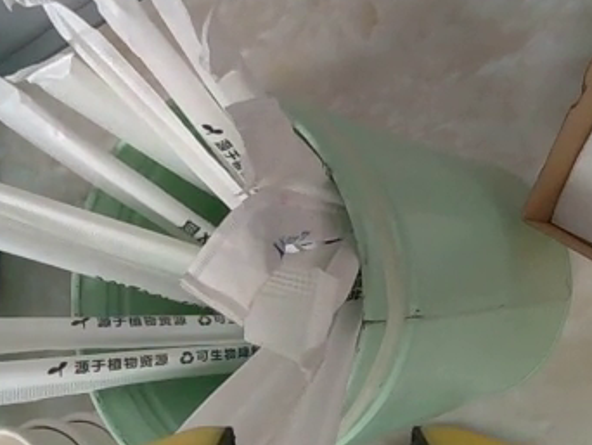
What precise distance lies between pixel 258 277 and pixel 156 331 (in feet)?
0.346

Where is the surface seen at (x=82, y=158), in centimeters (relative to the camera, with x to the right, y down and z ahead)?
(-5.9, -1.8, 19.1)

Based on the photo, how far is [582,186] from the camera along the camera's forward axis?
0.237 metres

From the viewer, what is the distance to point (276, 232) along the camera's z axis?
113mm

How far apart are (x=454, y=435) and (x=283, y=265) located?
3.8 centimetres

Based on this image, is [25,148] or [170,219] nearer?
[170,219]

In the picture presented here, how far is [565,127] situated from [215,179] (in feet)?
0.381

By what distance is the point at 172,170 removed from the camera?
0.198 meters

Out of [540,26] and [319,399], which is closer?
[319,399]

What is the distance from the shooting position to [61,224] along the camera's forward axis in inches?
7.53

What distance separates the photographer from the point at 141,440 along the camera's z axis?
7.62 inches

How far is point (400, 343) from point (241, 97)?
67mm

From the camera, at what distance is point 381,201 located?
0.514 feet

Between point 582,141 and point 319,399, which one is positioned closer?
point 319,399

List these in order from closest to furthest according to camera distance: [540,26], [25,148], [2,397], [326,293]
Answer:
1. [326,293]
2. [2,397]
3. [540,26]
4. [25,148]

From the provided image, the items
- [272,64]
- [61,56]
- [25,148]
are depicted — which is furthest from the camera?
[25,148]

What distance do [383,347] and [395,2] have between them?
22.0 cm

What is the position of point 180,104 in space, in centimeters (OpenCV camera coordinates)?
(-2.6, -2.7, 15.5)

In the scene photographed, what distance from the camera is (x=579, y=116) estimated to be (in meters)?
0.224

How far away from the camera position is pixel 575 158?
237 mm

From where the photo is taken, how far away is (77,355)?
19.9cm

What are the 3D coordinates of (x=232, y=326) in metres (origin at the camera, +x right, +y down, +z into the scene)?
(-0.019, 0.032, 0.214)

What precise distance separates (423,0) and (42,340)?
22.5cm
